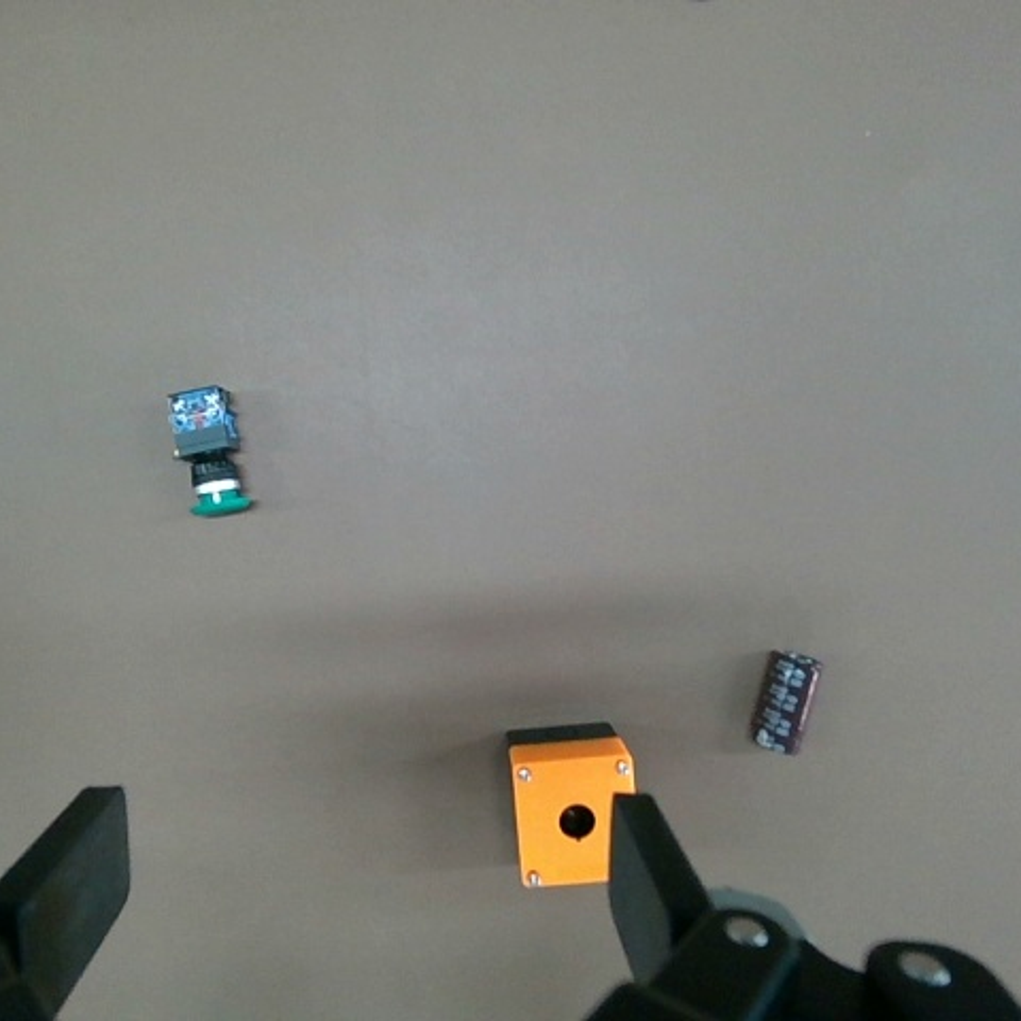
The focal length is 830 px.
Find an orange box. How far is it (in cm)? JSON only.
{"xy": [568, 771], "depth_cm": 49.1}
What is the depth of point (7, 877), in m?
0.118
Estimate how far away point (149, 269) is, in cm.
53.5
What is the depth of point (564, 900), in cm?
55.9
